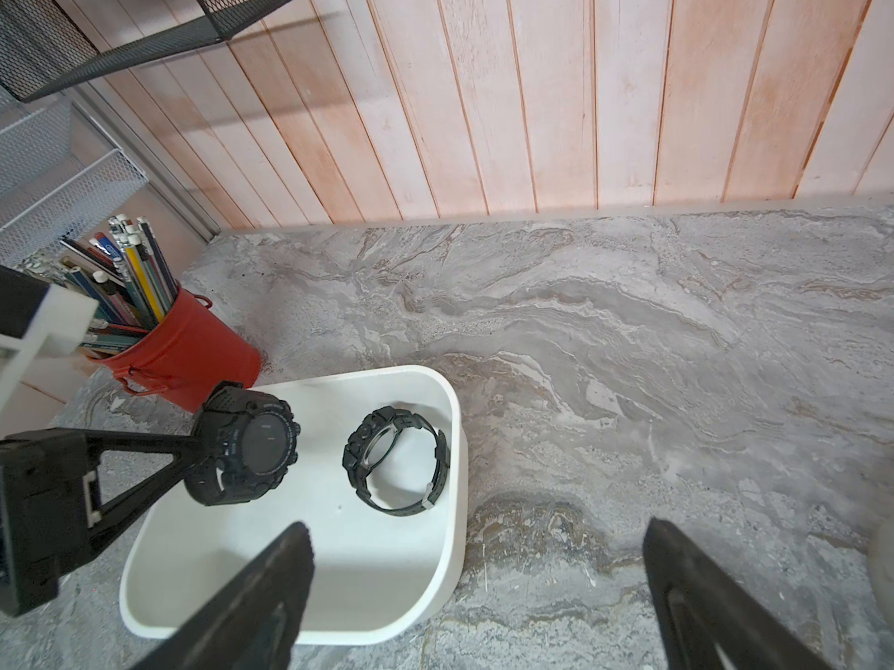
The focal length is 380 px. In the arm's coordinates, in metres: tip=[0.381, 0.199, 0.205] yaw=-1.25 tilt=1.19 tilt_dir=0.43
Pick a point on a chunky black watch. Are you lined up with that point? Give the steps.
Chunky black watch: at (246, 446)
Where the gripper would land if lowered vertically: (568, 624)
Offset right in the image ≈ -0.188 m
Offset up in the image ≈ 0.084 m
Image right, in the arm's axes = (cos(yaw), sin(yaw)) = (cos(-1.25), sin(-1.25)) = (0.315, -0.949)
Image up, in the arm's axes = (-sin(yaw), cos(yaw)) = (0.949, 0.315)
Move = offset right × image right + offset up × image up = -0.188 × (0.315, -0.949) + 0.084 × (0.949, 0.315) = (0.020, 0.205) m
Target = tip + move = (0.381, 0.199) + (0.020, 0.205) = (0.401, 0.404) m
Distance to move = √(0.020² + 0.205²) = 0.206 m
Lined up (within 0.02 m)? 0.206 ≥ 0.02, so no
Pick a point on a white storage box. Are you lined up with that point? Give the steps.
White storage box: at (374, 556)
Where the gripper would land if lowered vertically: (568, 624)
Offset right in the image ≈ -0.141 m
Offset up in the image ≈ 0.042 m
Image right, in the arm's axes = (cos(yaw), sin(yaw)) = (cos(-1.25), sin(-1.25)) = (0.315, -0.949)
Image up, in the arm's axes = (-sin(yaw), cos(yaw)) = (0.949, 0.315)
Move = offset right × image right + offset up × image up = -0.141 × (0.315, -0.949) + 0.042 × (0.949, 0.315) = (-0.005, 0.147) m
Target = tip + move = (0.381, 0.199) + (-0.005, 0.147) = (0.376, 0.346) m
Distance to move = √((-0.005)² + 0.147²) = 0.147 m
Lined up (within 0.02 m)? 0.147 ≥ 0.02, so no
